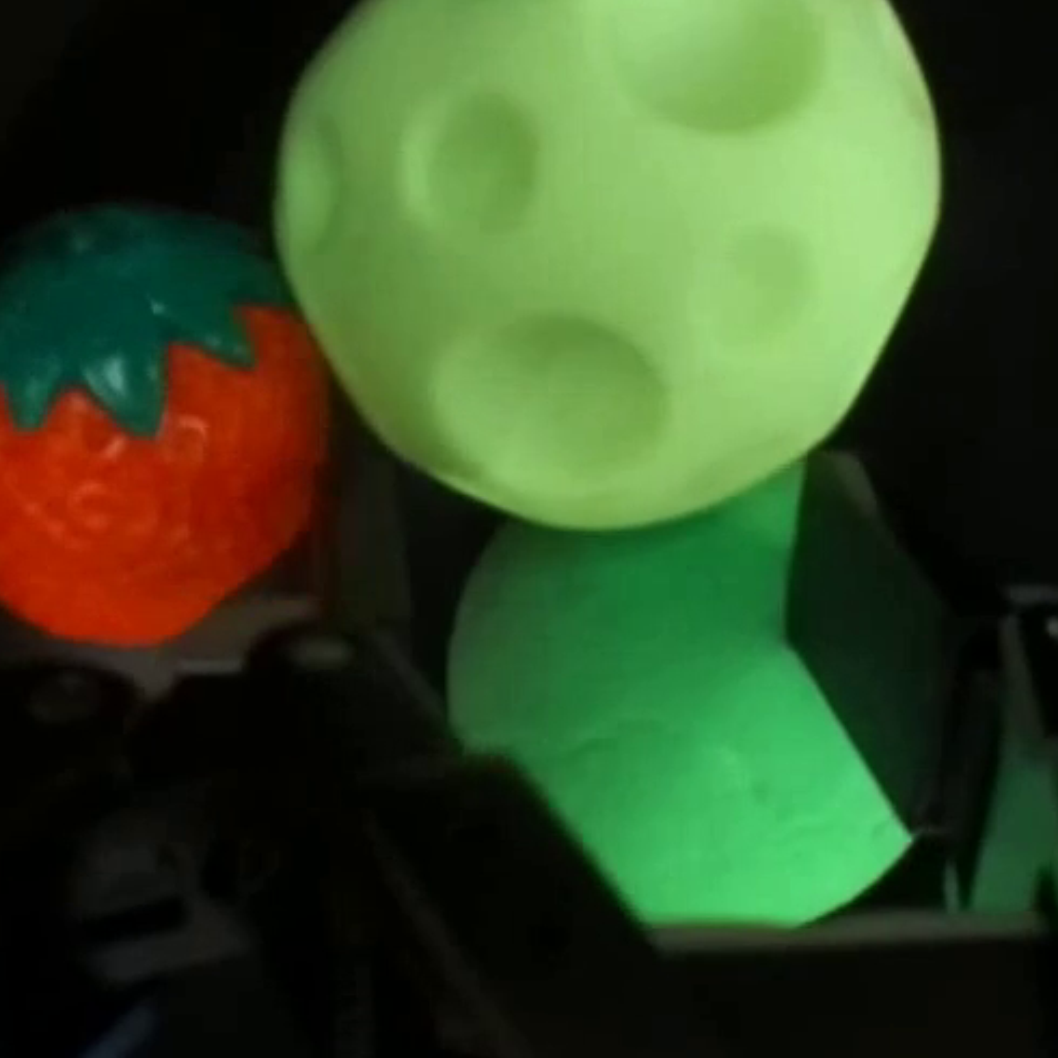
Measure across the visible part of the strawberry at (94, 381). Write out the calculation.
Physical size ≈ 4.0 cm
Opposite edges: (4, 260), (245, 584)
Apparent size = √((245 - 4)² + (584 - 260)²) = 404 px
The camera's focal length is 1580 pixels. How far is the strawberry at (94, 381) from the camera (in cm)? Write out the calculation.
Distance = focal length × physical size / apparent size = 1580 × 4.0 / 404 = 15.6 cm
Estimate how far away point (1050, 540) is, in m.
0.203
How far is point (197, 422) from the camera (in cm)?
15.1
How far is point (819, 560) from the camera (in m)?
0.163
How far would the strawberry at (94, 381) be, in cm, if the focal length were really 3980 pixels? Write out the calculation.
Distance = focal length × physical size / apparent size = 3980 × 4.0 / 404 = 39.4 cm
